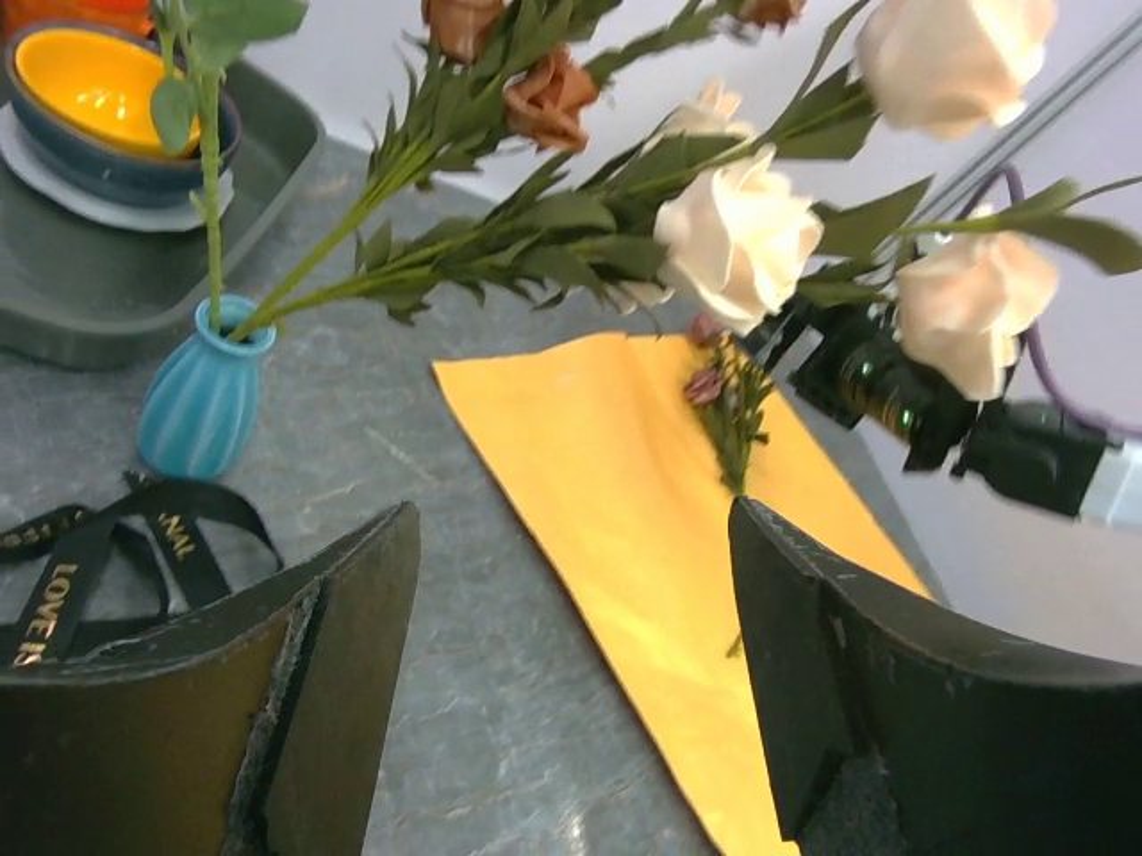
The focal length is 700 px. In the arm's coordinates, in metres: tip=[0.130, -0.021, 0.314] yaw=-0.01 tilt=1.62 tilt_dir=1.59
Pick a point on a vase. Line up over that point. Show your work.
Vase: pixel (200, 405)
Where the gripper would land: (230, 827)
Offset right in the picture: about -0.091 m
Offset up in the picture: about 0.174 m
Picture right, in the arm's axes = (cos(yaw), sin(yaw)) = (cos(-0.01), sin(-0.01)) = (1.000, -0.010)
Picture up, in the arm's axes = (-sin(yaw), cos(yaw)) = (0.010, 1.000)
Move = offset right * picture right + offset up * picture up = -0.091 * (1.000, -0.010) + 0.174 * (0.010, 1.000) = (-0.089, 0.175) m
New position = tip + move = (0.130, -0.021) + (-0.089, 0.175) = (0.041, 0.154) m
Distance to move = sqrt((-0.089)^2 + 0.175^2) = 0.196 m
Lined up to begin with (within 0.02 m)? 0.196 >= 0.02, so no
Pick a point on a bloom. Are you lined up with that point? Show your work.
Bloom: pixel (950, 66)
Where the gripper would land: (230, 827)
Offset right in the picture: about 0.040 m
Offset up in the picture: about 0.084 m
Picture right, in the arm's axes = (cos(yaw), sin(yaw)) = (cos(-0.01), sin(-0.01)) = (1.000, -0.010)
Picture up, in the arm's axes = (-sin(yaw), cos(yaw)) = (0.010, 1.000)
Move = offset right * picture right + offset up * picture up = 0.040 * (1.000, -0.010) + 0.084 * (0.010, 1.000) = (0.041, 0.084) m
New position = tip + move = (0.130, -0.021) + (0.041, 0.084) = (0.171, 0.063) m
Distance to move = sqrt(0.041^2 + 0.084^2) = 0.093 m
Lined up (within 0.02 m)? 0.093 >= 0.02, so no
